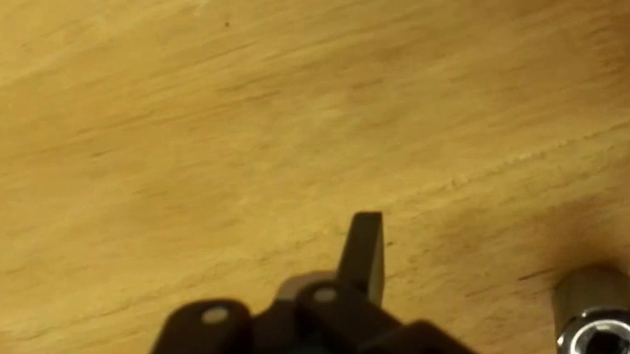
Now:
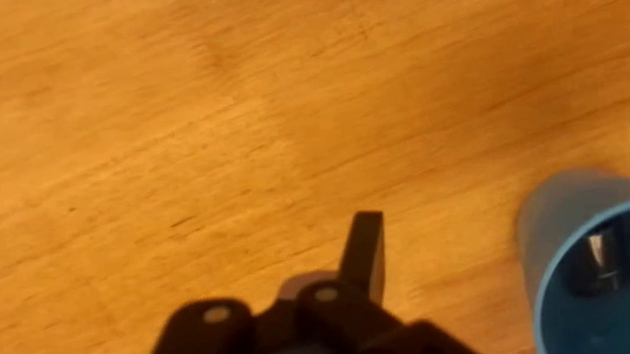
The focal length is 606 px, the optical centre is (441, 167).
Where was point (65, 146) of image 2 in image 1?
[392, 160]
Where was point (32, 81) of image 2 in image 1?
[361, 69]
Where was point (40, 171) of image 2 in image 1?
[355, 190]
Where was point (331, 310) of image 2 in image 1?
on the gripper
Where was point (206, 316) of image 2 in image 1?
on the gripper
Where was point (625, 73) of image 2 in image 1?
out of view
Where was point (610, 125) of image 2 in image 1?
out of view
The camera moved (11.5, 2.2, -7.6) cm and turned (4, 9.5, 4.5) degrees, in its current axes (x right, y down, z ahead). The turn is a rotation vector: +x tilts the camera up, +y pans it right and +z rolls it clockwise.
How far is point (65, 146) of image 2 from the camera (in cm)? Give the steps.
In image 1: (392, 160)
Lens distortion: small
Corrected for the turn = (392, 160) rotated by (-4, -9.5, -4.5) degrees = (290, 211)
Disparity in x = 290 - 65 = 225 px
Pixels from centre = 290 - 441 = -151 px
Depth = (focal length * move right - pixels from centre * move ahead) / disparity = (606 * 11.5 - (-151) * (-7.6)) / 225 = (6969 - 1147.6) / 225 = 5821.4 / 225 = 25.9 cm
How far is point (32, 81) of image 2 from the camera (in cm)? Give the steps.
In image 1: (361, 69)
Lens distortion: small
Corrected for the turn = (361, 69) rotated by (-4, -9.5, -4.5) degrees = (251, 120)
Disparity in x = 251 - 32 = 219 px
Pixels from centre = 251 - 441 = -190 px
Depth = (focal length * move right - pixels from centre * move ahead) / disparity = (606 * 11.5 - (-190) * (-7.6)) / 219 = (6969 - 1444) / 219 = 5525 / 219 = 25.2 cm
